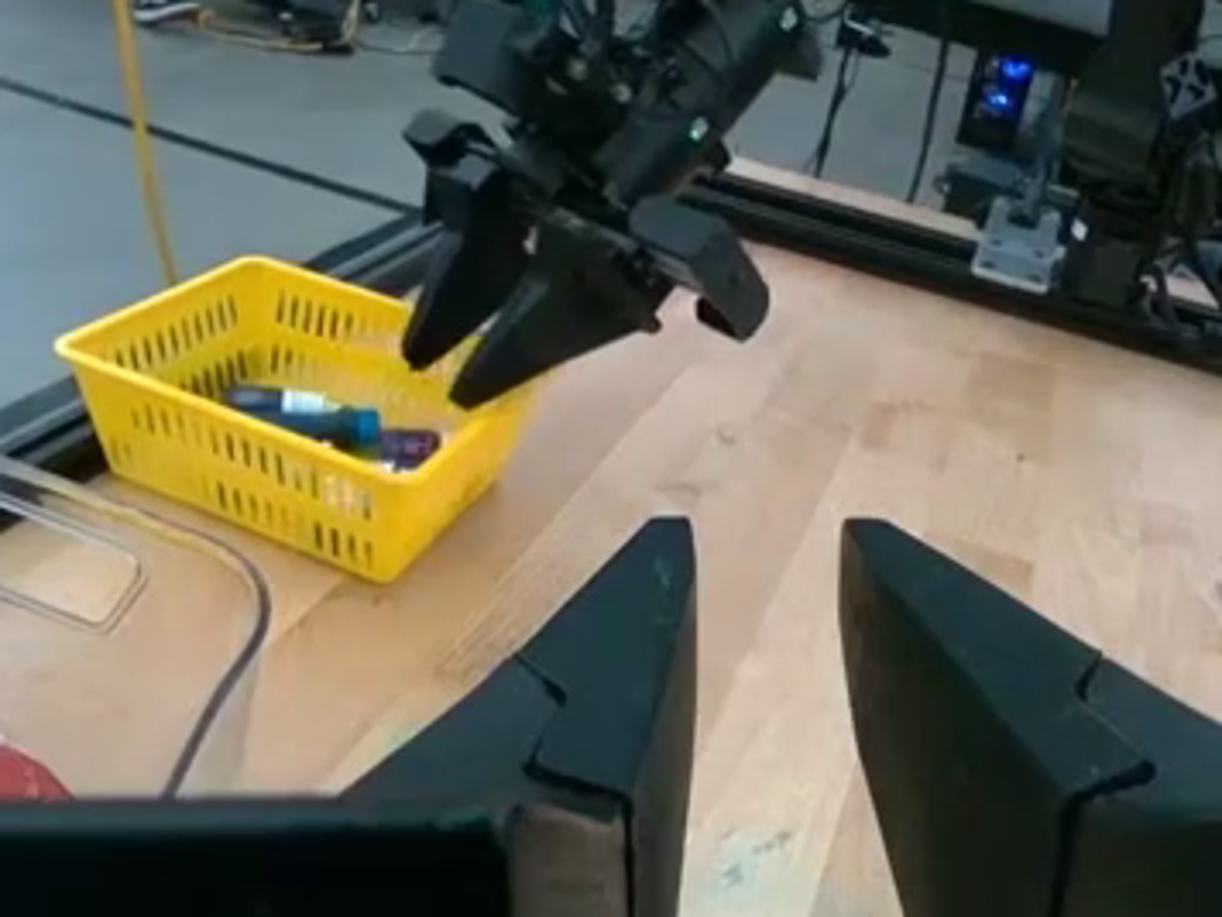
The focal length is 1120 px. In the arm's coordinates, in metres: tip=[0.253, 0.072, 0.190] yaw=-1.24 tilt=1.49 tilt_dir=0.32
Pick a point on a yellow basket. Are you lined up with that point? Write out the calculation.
Yellow basket: pixel (276, 327)
Spot straight below the gripper: below the image
Error right in the image ≈ -0.158 m
Error up in the image ≈ 0.358 m
Image right, in the arm's axes = (cos(yaw), sin(yaw)) = (cos(-1.24), sin(-1.24)) = (0.325, -0.946)
Image up, in the arm's axes = (-sin(yaw), cos(yaw)) = (0.946, 0.325)
Move = error right × image right + error up × image up = -0.158 × (0.325, -0.946) + 0.358 × (0.946, 0.325) = (0.287, 0.266) m
New position = tip + move = (0.253, 0.072) + (0.287, 0.266) = (0.540, 0.338) m
Distance to move = √(0.287² + 0.266²) = 0.391 m
Lined up (within 0.02 m)? 0.391 ≥ 0.02, so no
